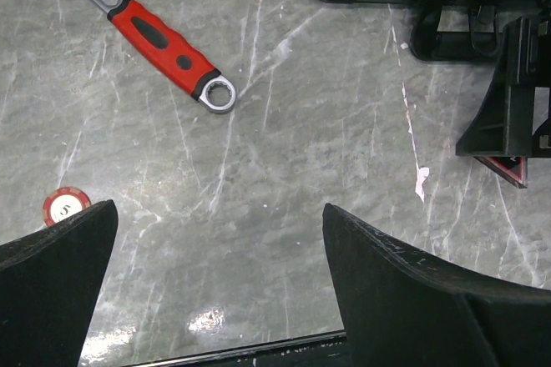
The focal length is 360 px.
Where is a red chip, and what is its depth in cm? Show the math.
Location: (68, 200)
Edges: (42, 213), (83, 193)
Span in pixels = √((83 - 42)² + (213 - 193)²) = 46 px
Real span ≈ 3.8 cm
Depth = focal length · real span / span in pixels = 360 · 3.8 / 46 = 29.7 cm
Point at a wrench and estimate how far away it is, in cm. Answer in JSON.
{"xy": [159, 42], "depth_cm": 31.2}
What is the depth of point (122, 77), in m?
0.322
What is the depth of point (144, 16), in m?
0.314
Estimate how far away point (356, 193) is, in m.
0.331
